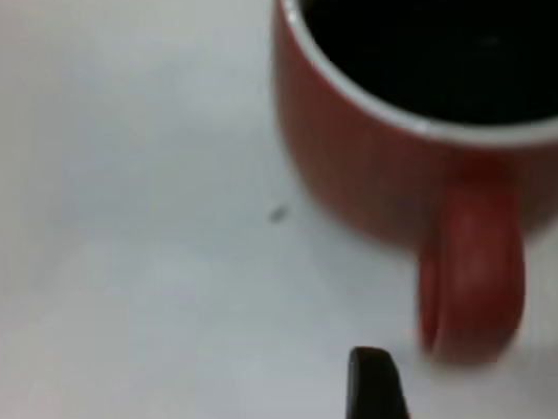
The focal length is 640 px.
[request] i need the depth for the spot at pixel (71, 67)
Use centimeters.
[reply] 26 cm
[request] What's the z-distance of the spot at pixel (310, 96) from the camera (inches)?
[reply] 7 in
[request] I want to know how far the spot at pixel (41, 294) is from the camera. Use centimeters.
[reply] 23 cm
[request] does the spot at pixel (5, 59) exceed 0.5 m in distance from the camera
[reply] no
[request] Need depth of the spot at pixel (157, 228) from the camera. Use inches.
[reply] 9 in
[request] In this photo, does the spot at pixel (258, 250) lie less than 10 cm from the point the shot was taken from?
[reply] no
